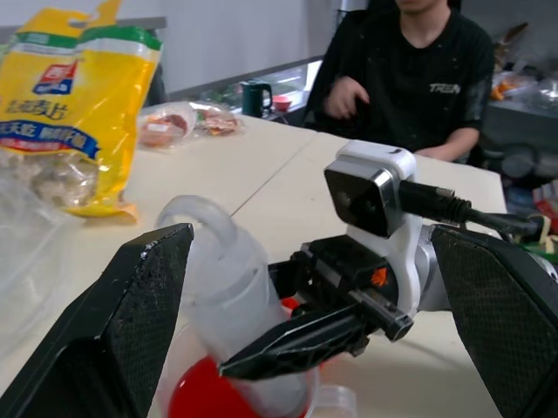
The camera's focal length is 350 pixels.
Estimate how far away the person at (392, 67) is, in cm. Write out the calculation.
Real size: about 46.3 cm
Opposite edges: (326, 52), (490, 90)
Size in the image = sqrt((490 - 326)^2 + (90 - 52)^2) = 168 px
Depth = focal length * real size / size in the image = 350 * 46.3 / 168 = 96.5 cm
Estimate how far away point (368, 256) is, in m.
0.192
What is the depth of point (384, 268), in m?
0.188
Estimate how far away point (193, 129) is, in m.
0.692
